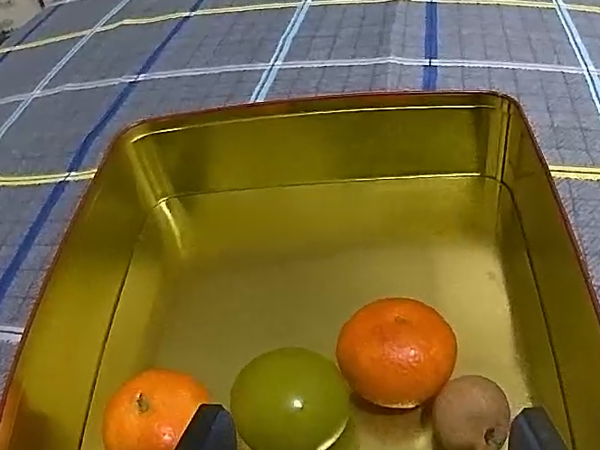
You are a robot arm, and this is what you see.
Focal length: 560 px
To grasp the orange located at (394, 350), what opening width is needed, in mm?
37

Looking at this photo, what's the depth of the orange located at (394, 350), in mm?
169

